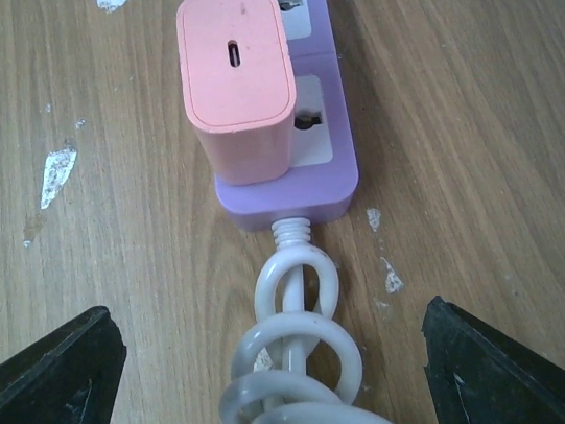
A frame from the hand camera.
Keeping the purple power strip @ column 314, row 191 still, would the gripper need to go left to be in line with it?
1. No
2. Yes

1.

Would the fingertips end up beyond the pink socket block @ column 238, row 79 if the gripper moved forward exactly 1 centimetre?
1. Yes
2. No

2.

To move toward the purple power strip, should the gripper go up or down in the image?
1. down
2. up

2.

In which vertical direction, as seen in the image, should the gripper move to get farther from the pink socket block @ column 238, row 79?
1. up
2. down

2.

